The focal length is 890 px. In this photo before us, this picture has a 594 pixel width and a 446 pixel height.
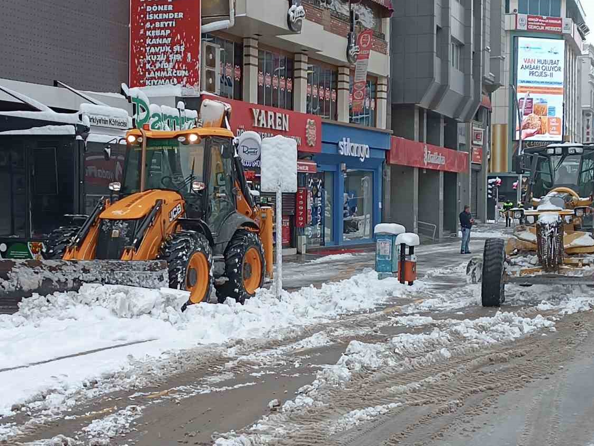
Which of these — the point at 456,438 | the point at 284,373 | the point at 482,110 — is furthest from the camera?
the point at 482,110

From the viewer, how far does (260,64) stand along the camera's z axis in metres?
28.6

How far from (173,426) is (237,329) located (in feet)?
14.3

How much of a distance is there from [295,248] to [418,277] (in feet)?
35.4

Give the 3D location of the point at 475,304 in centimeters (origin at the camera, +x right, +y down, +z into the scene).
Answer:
(287, 131, 1447)

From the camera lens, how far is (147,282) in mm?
11164

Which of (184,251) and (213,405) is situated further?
(184,251)

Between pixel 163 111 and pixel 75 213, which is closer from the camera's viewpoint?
pixel 75 213

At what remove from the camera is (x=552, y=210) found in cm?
1474

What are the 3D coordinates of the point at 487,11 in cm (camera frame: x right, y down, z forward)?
(1155, -1281, 5490)

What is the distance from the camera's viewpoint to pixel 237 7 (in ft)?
80.9

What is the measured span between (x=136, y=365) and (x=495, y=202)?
6475 centimetres

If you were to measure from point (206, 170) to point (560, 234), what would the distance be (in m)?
5.87

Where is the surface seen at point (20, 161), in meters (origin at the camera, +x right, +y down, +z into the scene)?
(-5.48, -1.21, 17.53)

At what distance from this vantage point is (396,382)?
8.15 meters

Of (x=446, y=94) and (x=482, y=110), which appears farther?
(x=482, y=110)

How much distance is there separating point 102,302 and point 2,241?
304 inches

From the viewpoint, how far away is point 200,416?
6.81 meters

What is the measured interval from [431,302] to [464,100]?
3354cm

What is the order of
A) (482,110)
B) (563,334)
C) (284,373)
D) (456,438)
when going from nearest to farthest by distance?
(456,438), (284,373), (563,334), (482,110)

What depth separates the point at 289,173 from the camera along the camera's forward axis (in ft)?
46.6

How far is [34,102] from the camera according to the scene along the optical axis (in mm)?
18124

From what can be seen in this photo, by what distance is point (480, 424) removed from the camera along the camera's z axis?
6803 mm
